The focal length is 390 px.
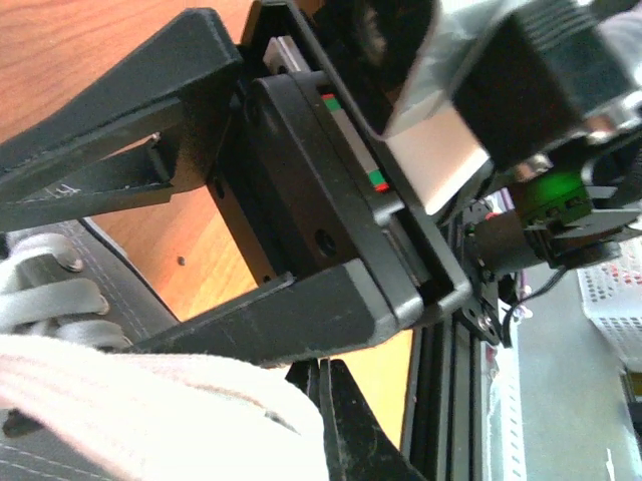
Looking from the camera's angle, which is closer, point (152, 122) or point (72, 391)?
point (72, 391)

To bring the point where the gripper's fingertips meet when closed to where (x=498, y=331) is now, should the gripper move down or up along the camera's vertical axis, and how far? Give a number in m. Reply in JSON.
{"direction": "down", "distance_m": 0.053}

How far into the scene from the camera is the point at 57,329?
0.350 ft

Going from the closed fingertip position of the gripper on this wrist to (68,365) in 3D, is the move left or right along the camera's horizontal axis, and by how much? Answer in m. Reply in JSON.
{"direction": "left", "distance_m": 0.042}

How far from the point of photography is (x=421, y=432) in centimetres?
27.7

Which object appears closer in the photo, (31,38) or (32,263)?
(32,263)

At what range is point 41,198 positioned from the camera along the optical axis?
3.93 inches

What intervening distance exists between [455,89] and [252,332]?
0.060 meters

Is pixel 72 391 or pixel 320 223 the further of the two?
pixel 320 223

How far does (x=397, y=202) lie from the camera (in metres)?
0.097

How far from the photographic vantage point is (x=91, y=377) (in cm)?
6.3

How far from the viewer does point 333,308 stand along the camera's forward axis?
0.084 meters

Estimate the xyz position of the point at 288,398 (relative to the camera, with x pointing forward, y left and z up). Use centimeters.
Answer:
(7.0, 0.5, -2.8)

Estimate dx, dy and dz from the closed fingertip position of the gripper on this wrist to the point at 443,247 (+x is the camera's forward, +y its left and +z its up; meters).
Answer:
(0.003, -0.031, 0.033)

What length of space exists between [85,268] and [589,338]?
0.725 metres

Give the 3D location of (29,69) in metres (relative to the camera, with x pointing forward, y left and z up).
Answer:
(0.180, 0.133, 0.080)

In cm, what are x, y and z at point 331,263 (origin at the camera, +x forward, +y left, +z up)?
(9.8, -0.4, -0.5)

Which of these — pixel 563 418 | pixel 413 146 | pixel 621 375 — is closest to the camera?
pixel 413 146

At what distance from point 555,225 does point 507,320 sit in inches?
9.26

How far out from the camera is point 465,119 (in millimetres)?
64

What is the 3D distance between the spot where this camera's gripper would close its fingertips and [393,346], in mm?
204

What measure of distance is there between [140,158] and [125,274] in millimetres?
45

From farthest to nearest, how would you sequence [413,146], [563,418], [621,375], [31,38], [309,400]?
1. [621,375]
2. [563,418]
3. [31,38]
4. [413,146]
5. [309,400]

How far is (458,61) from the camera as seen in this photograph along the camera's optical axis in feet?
0.173

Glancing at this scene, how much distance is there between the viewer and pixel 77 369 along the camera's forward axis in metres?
0.064

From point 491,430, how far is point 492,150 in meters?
0.342

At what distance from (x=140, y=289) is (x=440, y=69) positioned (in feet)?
0.431
